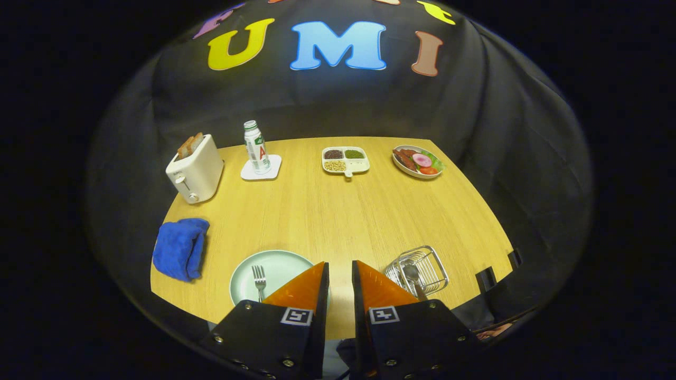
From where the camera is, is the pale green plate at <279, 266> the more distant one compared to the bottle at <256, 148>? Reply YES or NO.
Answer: NO
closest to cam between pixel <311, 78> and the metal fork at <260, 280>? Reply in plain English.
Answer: The nearer one is the metal fork at <260, 280>.
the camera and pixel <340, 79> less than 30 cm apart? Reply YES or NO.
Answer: NO
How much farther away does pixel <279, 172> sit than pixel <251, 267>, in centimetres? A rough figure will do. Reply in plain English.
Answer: Close to 24 cm.
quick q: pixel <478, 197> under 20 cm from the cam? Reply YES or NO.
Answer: NO
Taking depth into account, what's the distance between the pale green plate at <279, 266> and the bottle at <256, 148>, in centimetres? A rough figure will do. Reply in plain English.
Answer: They're about 37 cm apart.
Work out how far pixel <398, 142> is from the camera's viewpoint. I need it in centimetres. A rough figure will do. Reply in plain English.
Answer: The depth is 74 cm.
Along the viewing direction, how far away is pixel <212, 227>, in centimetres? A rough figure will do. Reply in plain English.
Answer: About 34 cm.
